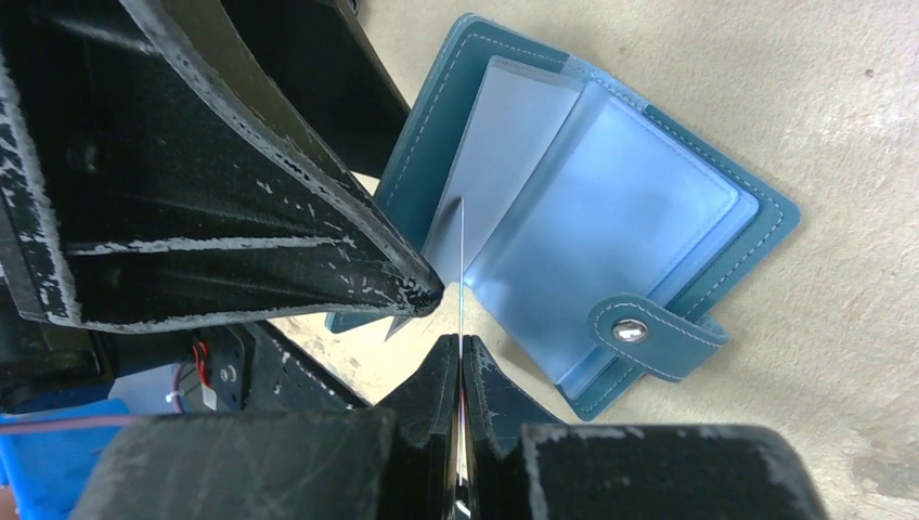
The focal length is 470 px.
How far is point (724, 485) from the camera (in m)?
0.030
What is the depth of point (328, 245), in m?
0.109
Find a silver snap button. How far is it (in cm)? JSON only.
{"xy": [630, 329], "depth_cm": 13.8}
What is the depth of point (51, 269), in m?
0.087
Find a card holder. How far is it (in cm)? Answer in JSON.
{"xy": [687, 298], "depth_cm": 15.0}
